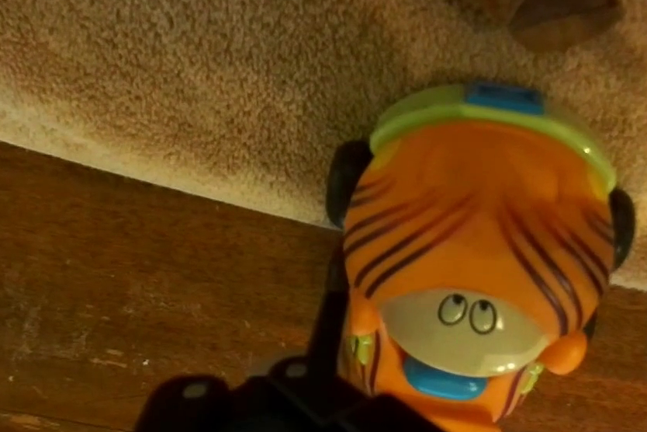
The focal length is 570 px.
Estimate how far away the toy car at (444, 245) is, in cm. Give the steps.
True size ≈ 7.6 cm
Edges: (345, 207), (598, 305)
Size in the image = √((598 - 345)² + (305 - 207)²) = 271 px
Distance = focal length × true size / size in the image = 570 × 7.6 / 271 = 16.0 cm
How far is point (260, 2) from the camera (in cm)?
17.0
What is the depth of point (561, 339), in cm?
15.9
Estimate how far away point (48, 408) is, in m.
0.32
